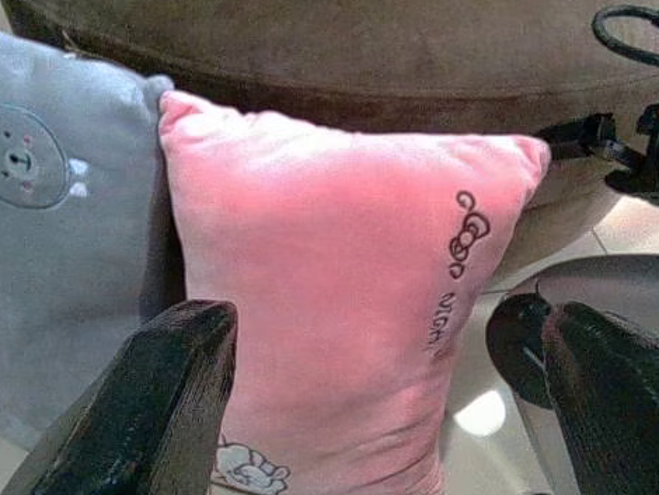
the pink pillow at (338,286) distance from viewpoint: 395 millimetres
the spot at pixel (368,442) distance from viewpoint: 490 millimetres
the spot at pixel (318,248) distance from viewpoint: 384 millimetres
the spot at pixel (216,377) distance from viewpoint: 86 millimetres
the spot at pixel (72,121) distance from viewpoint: 388 millimetres
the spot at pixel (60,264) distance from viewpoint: 425 millimetres
